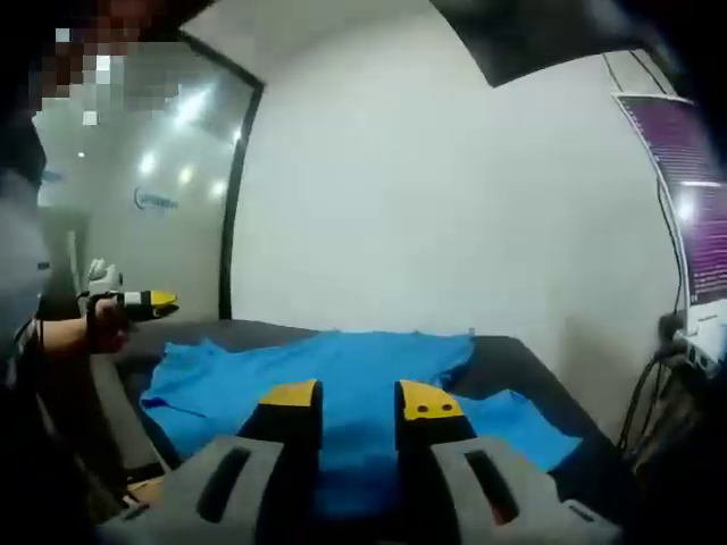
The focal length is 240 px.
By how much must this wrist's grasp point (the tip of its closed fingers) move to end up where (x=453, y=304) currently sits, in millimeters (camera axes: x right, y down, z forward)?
(180, 13, 350)

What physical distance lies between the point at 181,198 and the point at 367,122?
33.76 inches

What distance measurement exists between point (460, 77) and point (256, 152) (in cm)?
81.6

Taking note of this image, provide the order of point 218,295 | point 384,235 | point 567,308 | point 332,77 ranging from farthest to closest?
point 218,295
point 332,77
point 384,235
point 567,308

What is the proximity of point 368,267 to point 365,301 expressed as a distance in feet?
0.27

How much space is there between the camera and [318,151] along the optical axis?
66.8 centimetres

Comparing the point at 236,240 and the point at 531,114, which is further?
the point at 236,240

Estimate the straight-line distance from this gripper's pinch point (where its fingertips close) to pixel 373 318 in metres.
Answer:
0.43

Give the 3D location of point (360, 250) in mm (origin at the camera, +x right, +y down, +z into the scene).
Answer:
(-6, -54, 581)

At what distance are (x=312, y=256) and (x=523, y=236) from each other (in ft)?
1.72

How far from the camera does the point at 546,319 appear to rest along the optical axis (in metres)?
0.38

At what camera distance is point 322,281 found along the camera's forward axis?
2.057ft

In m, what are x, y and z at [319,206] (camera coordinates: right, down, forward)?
(-0.121, -0.186, 0.646)

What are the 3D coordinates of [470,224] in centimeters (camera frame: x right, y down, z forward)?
(23.0, -10.3, 46.9)

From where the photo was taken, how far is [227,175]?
0.98 metres

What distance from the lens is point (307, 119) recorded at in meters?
0.71

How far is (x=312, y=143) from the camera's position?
2.242 ft

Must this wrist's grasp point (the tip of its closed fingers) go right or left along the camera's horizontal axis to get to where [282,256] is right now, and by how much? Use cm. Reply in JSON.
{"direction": "left", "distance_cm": 25.8}

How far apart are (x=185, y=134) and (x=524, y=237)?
4.473 feet

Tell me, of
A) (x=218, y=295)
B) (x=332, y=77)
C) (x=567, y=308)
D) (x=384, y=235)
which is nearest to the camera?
(x=567, y=308)

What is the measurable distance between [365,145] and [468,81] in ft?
1.22

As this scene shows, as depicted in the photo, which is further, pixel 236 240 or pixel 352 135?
pixel 236 240

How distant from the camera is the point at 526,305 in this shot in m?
0.41

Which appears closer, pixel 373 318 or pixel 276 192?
pixel 373 318

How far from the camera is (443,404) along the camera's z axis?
0.270 ft

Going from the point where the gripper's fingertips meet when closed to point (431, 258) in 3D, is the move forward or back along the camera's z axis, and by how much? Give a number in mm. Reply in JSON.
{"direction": "forward", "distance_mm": 378}

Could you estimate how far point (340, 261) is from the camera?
1.985ft
